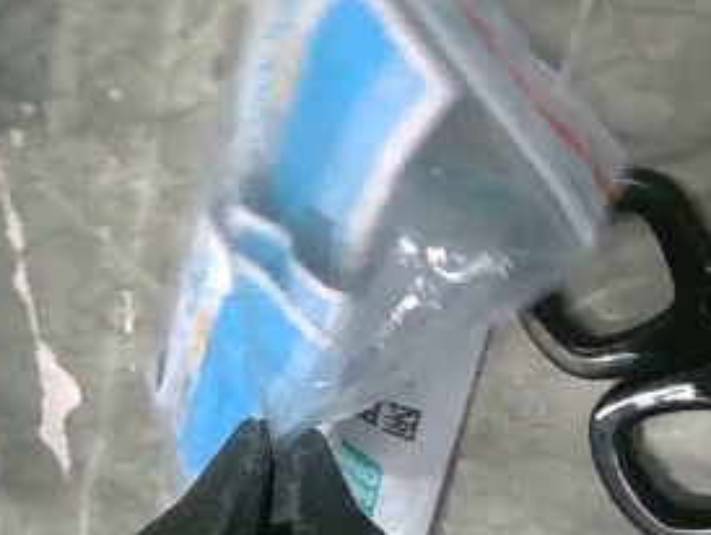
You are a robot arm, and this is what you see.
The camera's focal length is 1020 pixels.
> Depth reading at the surface at [704, 507]? Measure in centimeters. No need to be exact.
16 centimetres.
> Is the surface at [624, 375] at less than 10 centimetres from the camera? True or false?
False.
> Estimate the distance between the camera and the surface at [89, 22]. Measure in centimeters. No need to be exact.
21 centimetres.
> I need to know which is nearer the camera, the surface at [395, 37] or the surface at [483, 375].
The surface at [395, 37].
> I'd like the distance from the camera to the surface at [175, 476]. Measure in centimeters. No need to be exact.
24 centimetres.
